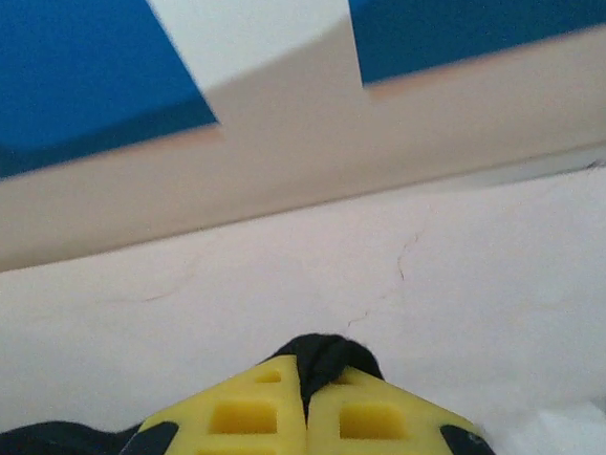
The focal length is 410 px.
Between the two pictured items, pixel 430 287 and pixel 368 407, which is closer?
pixel 368 407

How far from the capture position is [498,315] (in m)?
0.34

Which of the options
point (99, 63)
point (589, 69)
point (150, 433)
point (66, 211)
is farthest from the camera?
point (66, 211)

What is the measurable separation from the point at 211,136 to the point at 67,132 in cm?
11.8

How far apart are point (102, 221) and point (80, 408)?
190 mm

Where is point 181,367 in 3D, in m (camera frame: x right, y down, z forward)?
(-0.113, 0.131, 0.383)

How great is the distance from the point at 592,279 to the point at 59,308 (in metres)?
0.52

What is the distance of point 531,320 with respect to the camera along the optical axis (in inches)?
12.95

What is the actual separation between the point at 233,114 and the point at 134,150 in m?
0.10

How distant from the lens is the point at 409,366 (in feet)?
1.10

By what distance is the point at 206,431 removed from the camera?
6.2cm

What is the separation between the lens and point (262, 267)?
416 mm

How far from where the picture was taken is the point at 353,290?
0.38 m

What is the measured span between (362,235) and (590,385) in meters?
0.22

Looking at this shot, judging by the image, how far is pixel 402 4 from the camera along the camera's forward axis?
0.27 meters

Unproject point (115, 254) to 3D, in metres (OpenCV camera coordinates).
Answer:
(-0.216, 0.031, 0.473)

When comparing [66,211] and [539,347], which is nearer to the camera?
[539,347]

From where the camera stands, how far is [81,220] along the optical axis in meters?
0.45

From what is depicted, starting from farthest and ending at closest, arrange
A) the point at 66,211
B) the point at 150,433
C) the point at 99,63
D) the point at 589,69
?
the point at 66,211, the point at 589,69, the point at 99,63, the point at 150,433

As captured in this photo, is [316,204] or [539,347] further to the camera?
[316,204]

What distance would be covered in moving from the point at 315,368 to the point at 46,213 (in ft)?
1.47

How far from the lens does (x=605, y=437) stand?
245 mm

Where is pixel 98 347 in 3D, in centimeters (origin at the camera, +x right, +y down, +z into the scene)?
(-20.9, 12.2, 41.6)
